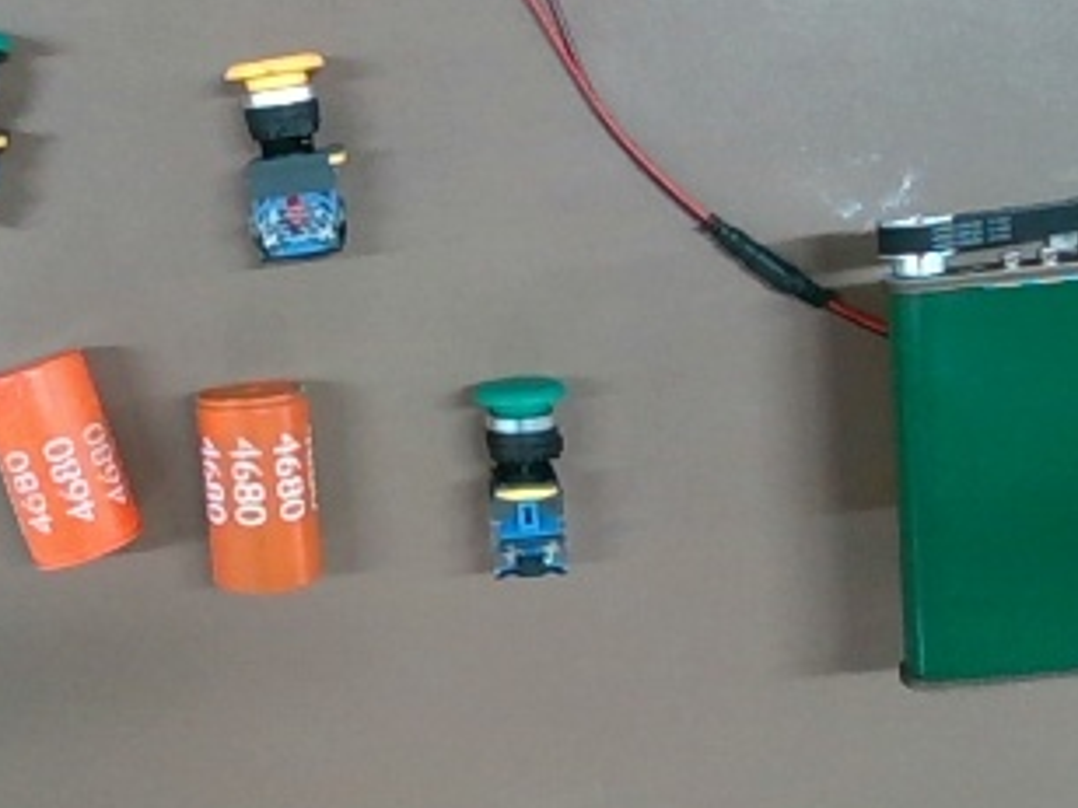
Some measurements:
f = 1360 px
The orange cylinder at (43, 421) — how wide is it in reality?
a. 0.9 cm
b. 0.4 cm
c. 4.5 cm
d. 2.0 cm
c.
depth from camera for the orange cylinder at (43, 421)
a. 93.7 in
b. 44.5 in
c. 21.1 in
c.
